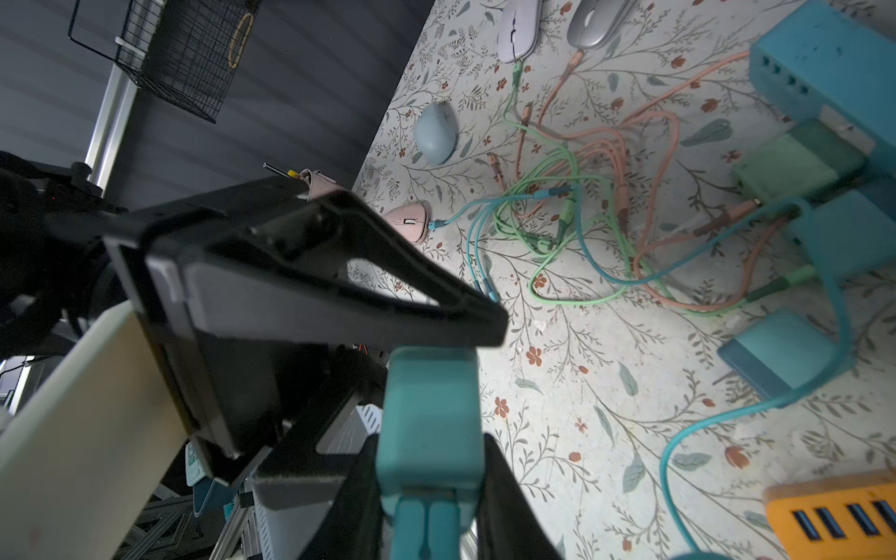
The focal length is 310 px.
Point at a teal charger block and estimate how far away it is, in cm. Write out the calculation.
Location: (428, 412)
Endpoints: (382, 428), (483, 442)
Size in pixels = √((483 − 382)² + (442 − 428)²) = 102 px
Actual size ≈ 2.6 cm
Depth = focal length × actual size ÷ size in pixels = 310 × 2.6 ÷ 102 = 7.9 cm
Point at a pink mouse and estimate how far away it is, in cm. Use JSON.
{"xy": [409, 221], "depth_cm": 47.3}
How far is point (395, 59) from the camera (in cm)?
67.7
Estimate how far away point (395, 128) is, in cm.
61.8
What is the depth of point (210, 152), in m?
0.576
